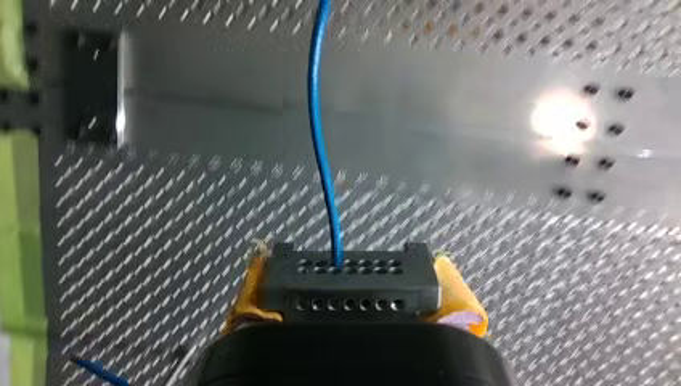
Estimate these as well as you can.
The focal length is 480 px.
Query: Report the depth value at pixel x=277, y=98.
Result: 440 mm
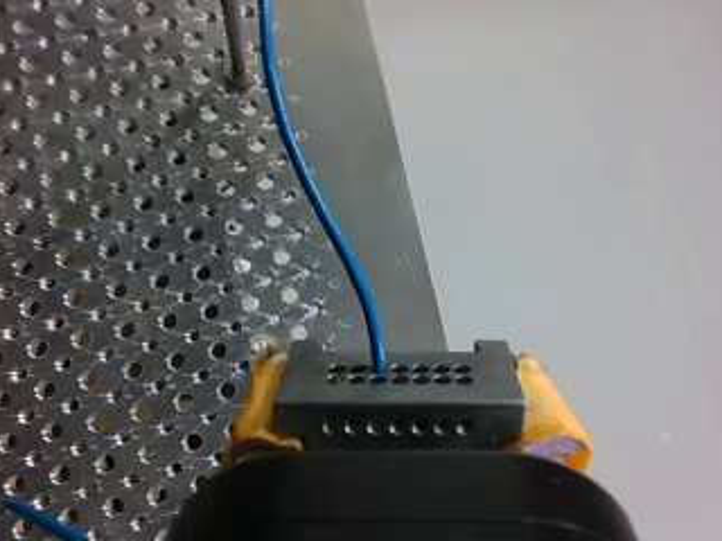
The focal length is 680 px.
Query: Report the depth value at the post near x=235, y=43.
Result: 326 mm
